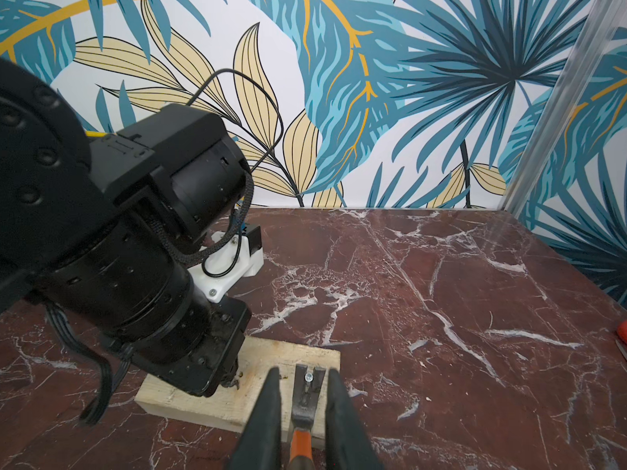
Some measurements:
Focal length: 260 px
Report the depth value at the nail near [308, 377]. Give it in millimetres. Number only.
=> 87
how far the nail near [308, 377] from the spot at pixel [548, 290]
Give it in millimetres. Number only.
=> 552
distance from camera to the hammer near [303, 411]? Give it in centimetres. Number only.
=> 7.4
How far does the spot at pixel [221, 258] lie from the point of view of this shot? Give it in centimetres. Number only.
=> 23.1
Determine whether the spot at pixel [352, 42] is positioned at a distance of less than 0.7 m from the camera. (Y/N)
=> Y
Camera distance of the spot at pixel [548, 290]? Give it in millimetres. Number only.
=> 467
